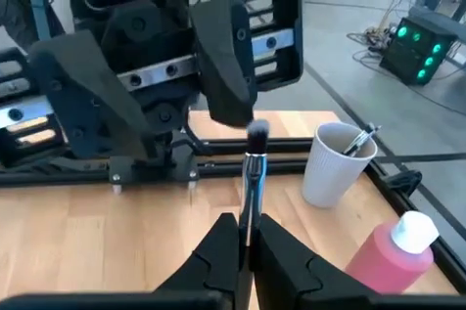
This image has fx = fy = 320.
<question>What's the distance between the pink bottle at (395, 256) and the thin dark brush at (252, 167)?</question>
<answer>226 mm</answer>
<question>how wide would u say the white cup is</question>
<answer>74 mm</answer>
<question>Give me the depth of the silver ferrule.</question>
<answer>92 mm</answer>
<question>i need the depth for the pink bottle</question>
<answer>256 mm</answer>
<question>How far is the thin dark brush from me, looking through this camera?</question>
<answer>88 mm</answer>
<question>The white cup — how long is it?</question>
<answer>121 mm</answer>
